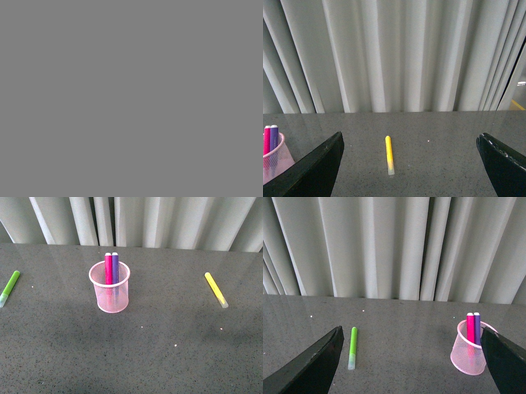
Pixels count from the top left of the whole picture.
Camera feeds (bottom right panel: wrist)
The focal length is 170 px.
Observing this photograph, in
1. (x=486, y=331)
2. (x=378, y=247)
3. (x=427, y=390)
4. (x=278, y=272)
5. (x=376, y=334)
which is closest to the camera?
(x=486, y=331)

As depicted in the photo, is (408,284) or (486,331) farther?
(408,284)

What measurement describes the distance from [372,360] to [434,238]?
39.9 cm

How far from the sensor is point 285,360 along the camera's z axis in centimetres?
40.2

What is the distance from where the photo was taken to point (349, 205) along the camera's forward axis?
20.46 inches

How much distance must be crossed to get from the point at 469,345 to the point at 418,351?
0.451 feet

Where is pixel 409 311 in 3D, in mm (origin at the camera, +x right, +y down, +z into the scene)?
(52, 55, 607)

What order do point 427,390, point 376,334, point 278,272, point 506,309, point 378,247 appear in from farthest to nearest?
1. point 506,309
2. point 278,272
3. point 378,247
4. point 376,334
5. point 427,390

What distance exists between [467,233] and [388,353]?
0.451m

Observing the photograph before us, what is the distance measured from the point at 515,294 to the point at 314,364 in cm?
77.5

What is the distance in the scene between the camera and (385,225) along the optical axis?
1.738 feet

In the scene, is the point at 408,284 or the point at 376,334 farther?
the point at 408,284

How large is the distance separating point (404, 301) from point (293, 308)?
39.5cm

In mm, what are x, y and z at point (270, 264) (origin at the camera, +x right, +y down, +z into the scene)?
(-428, -107, 584)

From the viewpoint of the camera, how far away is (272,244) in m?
0.541

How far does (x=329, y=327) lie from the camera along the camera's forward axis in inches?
20.15

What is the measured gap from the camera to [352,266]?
2.061 feet

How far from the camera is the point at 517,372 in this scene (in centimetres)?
7.3

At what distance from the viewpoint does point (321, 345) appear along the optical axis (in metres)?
0.079

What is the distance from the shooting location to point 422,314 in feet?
1.944

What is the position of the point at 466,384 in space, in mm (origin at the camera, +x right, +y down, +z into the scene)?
(159, 197, 369)

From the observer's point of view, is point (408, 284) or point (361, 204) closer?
point (361, 204)

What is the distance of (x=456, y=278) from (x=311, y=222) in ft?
1.779
